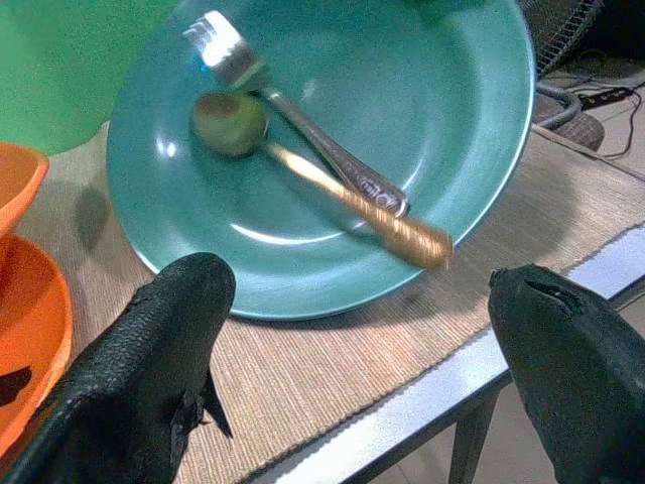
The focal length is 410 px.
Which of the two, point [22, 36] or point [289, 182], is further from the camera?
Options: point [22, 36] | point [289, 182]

point [22, 36]

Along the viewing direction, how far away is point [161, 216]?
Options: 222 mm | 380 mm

222 mm

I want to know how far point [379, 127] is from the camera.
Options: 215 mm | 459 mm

215 mm

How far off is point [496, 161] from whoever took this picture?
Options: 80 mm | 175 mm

175 mm

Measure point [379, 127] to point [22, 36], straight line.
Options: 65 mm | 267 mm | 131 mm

267 mm

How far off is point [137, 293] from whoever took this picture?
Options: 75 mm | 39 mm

75 mm

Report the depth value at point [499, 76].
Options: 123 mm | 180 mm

180 mm

